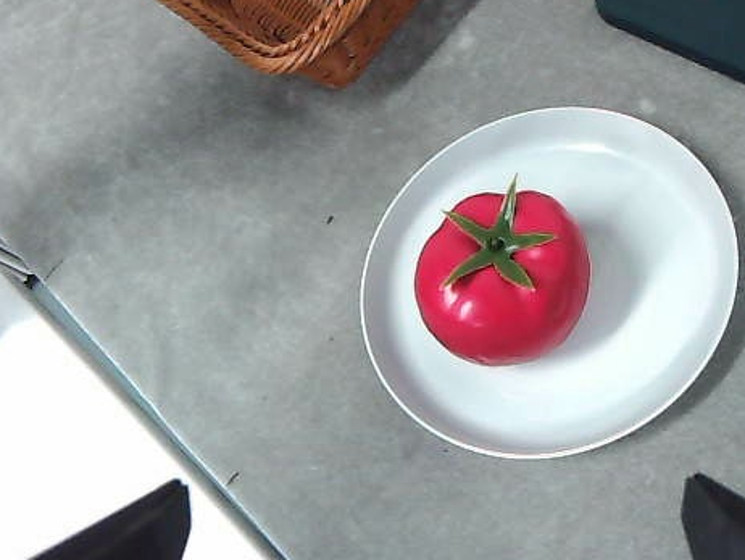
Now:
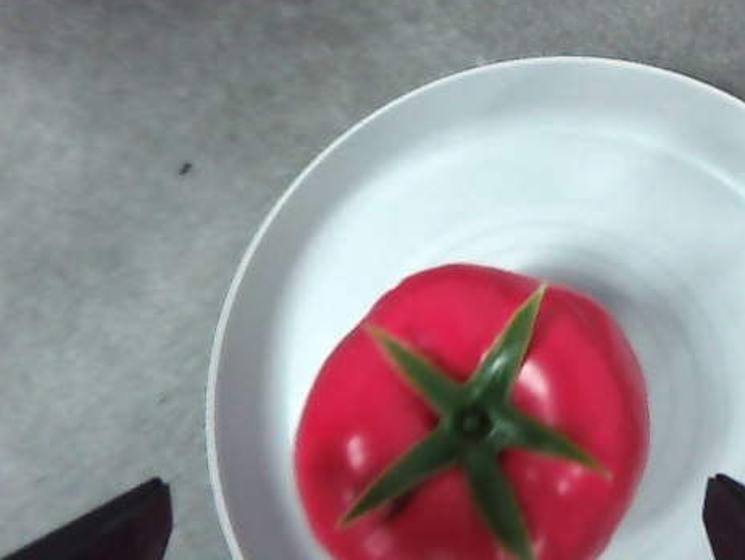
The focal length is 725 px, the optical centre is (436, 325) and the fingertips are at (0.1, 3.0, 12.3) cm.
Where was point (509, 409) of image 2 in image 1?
[512, 236]
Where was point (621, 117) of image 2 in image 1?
[562, 137]
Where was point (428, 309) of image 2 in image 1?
[469, 205]
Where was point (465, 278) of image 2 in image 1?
[485, 194]
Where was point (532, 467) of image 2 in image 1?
[527, 254]
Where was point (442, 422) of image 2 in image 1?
[482, 247]
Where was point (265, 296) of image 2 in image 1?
[384, 261]
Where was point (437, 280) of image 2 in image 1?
[473, 198]
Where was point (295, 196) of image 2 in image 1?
[396, 206]
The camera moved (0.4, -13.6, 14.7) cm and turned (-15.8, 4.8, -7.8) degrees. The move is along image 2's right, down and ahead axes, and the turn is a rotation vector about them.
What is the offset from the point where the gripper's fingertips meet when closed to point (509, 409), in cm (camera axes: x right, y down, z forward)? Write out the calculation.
Same point in image 1: (512, 236)
Lens distortion: small
With the camera's turn undone = (512, 236) rotated by (15.8, -4.8, 7.8) degrees = (481, 30)
Parallax in y = 30 - 409 = -379 px
Pixels from centre = 30 - 325 = -295 px
Depth = (focal length * move down - pixels from centre * move ahead) / parallax = (725 * (-13.6) - (-295) * 14.7) / (-379) = (-9860 - (-4336.5)) / (-379) = -5523.5 / (-379) = 14.6 cm
Right of the camera = (x - centre x) * depth / focal length = (509 - 436) * 14.6 / 725 = 1.5 cm
Down from the camera = (y - centre y) * depth / focal length = (409 - 325) * 14.6 / 725 = 1.7 cm
From the fingertips = (right, down, depth) - fingertips = (1.5, 1.7, 14.6) - (0.1, 3.0, 12.3) = (1.4, -1.3, 2.3) cm
Is that point where the fingertips would close? no
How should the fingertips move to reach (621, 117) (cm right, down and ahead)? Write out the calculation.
Same point in image 1: (562, 137)
Lens distortion: small
With the camera's turn undone = (562, 137) rotated by (15.8, -4.8, 7.8) degrees = (552, -77)
Parallax in y = -77 - 117 = -194 px
Pixels from centre = -77 - 325 = -402 px
Depth = (focal length * move down - pixels from centre * move ahead) / parallax = (725 * (-13.6) - (-402) * 14.7) / (-194) = (-9860 - (-5909.4)) / (-194) = -3950.6 / (-194) = 20.4 cm
Right of the camera = (x - centre x) * depth / focal length = (621 - 436) * 20.4 / 725 = 5.2 cm
Down from the camera = (y - centre y) * depth / focal length = (117 - 325) * 20.4 / 725 = -5.9 cm
From the fingertips = (right, down, depth) - fingertips = (5.2, -5.9, 20.4) - (0.1, 3.0, 12.3) = (5.1, -8.9, 8.1) cm
Is that point where the fingertips would close? no
